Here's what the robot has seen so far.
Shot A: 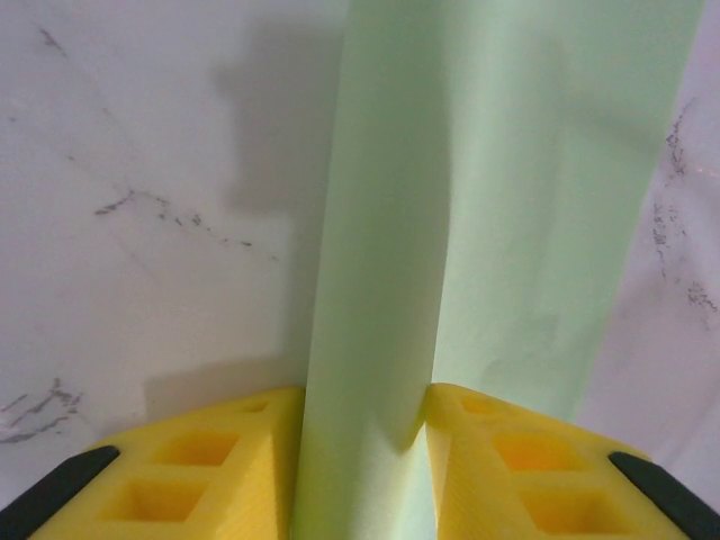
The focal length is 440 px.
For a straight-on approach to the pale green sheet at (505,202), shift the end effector 0.031 m to the right and 0.038 m up.
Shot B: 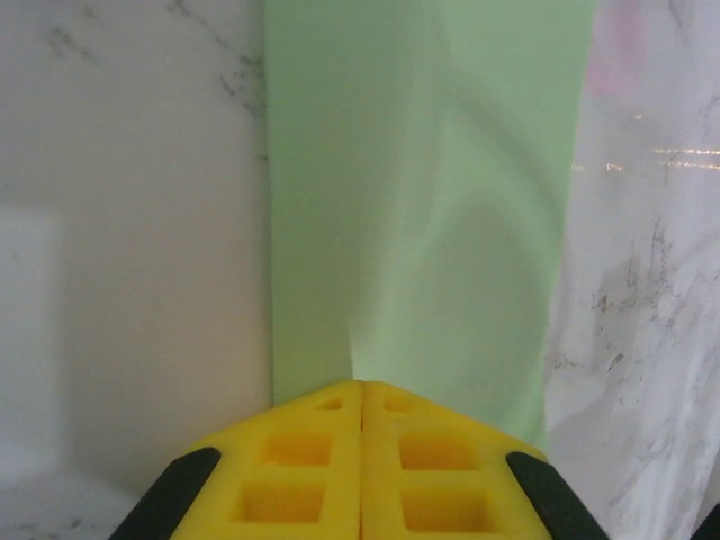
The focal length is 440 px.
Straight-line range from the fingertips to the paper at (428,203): 0.045 m.
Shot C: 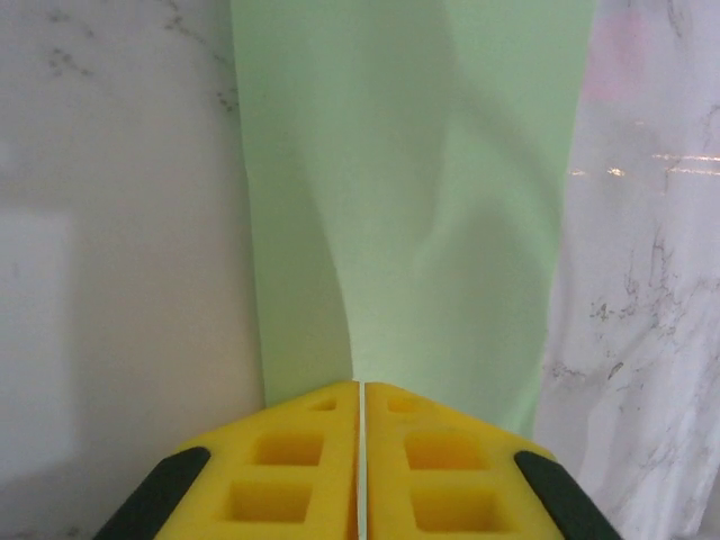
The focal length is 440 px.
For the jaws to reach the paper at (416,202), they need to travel 0.011 m to the right, 0.039 m up and 0.020 m forward.
